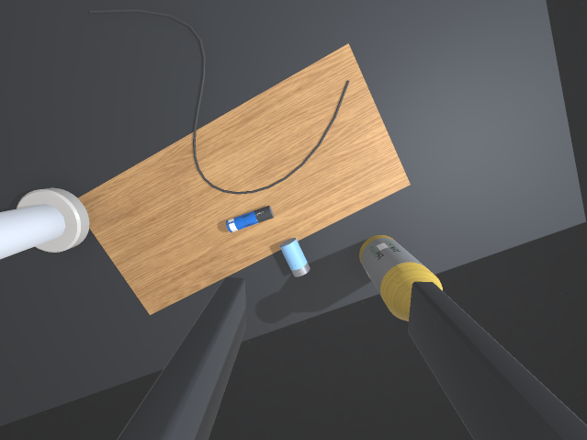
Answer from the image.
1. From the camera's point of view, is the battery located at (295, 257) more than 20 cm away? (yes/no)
Yes.
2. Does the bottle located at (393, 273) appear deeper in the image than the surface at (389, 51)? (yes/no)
No.
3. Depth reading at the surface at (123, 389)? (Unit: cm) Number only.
150.9
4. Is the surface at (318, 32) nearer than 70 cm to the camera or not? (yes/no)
Yes.
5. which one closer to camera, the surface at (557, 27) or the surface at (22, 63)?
surface at (22, 63)
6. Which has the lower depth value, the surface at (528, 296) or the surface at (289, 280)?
surface at (289, 280)
